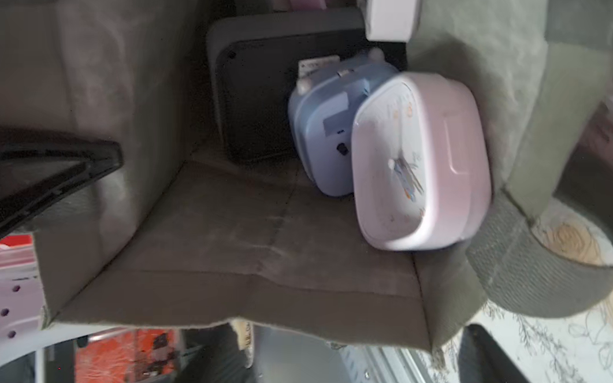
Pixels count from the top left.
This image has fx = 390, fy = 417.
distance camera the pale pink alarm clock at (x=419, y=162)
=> 185 mm
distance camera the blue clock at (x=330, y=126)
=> 258 mm
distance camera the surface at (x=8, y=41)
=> 153 mm
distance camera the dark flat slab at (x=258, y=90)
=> 273 mm
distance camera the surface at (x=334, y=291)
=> 209 mm
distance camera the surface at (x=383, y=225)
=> 227 mm
